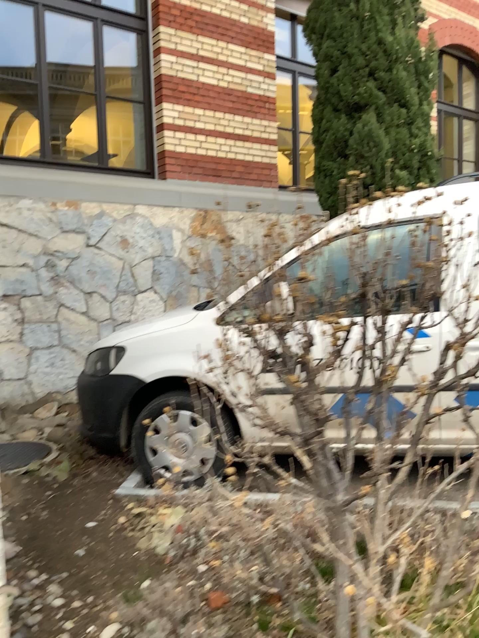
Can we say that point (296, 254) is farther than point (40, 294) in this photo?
No

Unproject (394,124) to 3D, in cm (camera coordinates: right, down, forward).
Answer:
(147, -177, 500)

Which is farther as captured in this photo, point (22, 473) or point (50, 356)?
point (50, 356)

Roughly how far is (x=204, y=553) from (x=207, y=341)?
48.0 inches

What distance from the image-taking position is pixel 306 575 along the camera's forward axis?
6.11 feet

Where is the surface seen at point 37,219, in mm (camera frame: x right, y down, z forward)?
(-1810, -835, 4773)

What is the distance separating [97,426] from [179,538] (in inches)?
52.3

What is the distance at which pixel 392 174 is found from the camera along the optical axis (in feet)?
16.3

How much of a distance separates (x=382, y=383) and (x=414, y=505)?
2.03 ft

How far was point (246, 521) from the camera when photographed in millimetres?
1787

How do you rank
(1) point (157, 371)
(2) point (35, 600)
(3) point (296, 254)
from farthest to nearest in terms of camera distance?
(1) point (157, 371) → (2) point (35, 600) → (3) point (296, 254)

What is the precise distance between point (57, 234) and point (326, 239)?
13.0ft

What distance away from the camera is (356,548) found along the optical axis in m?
1.97

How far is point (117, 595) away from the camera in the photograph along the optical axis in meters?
2.04

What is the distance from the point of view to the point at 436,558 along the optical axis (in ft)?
5.60

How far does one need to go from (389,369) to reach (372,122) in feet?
13.2

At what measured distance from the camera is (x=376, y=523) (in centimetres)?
145

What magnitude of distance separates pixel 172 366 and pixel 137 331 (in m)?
0.33

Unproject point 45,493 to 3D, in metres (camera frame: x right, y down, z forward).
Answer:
(-1.11, 1.04, 3.04)

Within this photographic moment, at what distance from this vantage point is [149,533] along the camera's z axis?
7.98ft

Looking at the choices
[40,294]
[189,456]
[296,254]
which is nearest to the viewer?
[296,254]

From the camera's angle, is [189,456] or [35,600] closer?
[189,456]

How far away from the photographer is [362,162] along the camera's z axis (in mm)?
4902
